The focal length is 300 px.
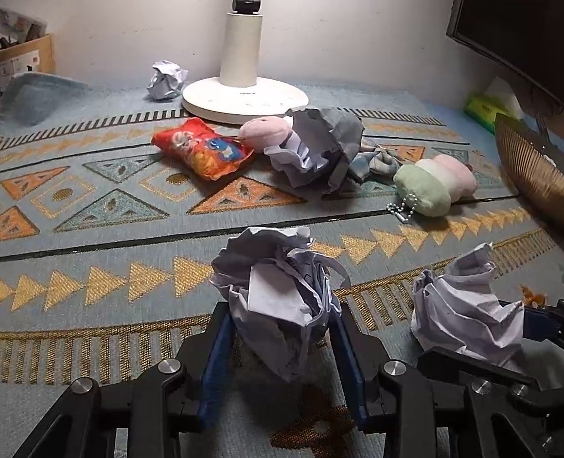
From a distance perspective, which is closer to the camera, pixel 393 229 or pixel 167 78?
pixel 393 229

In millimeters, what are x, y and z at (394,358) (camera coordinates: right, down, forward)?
(56, 64, 132)

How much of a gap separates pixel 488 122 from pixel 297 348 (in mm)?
648

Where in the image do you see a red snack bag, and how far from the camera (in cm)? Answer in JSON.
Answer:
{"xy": [204, 148], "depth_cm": 20.8}

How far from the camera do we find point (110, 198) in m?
0.189

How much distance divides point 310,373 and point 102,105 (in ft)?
1.246

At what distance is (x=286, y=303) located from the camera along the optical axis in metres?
0.098

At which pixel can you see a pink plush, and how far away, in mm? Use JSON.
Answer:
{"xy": [265, 131], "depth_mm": 221}

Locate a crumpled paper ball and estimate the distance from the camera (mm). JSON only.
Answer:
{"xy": [277, 298], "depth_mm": 98}

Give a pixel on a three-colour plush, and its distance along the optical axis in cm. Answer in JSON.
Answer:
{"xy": [433, 182], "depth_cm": 21.3}

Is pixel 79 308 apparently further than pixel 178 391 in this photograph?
Yes

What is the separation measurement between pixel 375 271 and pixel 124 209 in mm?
168

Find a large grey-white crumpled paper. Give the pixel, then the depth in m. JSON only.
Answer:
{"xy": [316, 148], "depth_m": 0.195}

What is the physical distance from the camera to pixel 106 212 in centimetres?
17.9

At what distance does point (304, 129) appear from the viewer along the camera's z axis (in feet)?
0.612

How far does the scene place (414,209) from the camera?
0.214 meters

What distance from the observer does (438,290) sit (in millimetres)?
116

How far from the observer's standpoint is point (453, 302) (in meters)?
0.111

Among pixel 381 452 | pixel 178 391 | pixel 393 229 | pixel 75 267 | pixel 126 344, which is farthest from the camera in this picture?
pixel 393 229

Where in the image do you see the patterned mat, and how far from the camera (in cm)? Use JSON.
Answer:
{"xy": [88, 250], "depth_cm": 15.3}

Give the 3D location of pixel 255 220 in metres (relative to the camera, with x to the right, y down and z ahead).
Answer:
(-0.017, -0.006, 0.193)

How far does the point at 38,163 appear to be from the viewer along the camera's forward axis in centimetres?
21.0

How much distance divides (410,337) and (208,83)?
35.6cm
